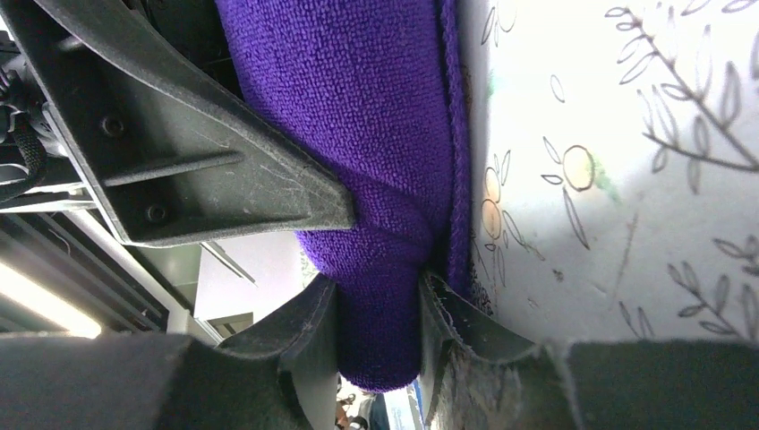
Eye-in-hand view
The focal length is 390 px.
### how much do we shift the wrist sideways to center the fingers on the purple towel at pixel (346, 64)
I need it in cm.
left 0.8

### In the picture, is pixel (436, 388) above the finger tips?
no

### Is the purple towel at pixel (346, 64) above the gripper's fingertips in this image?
yes

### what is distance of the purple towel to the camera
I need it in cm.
9.2

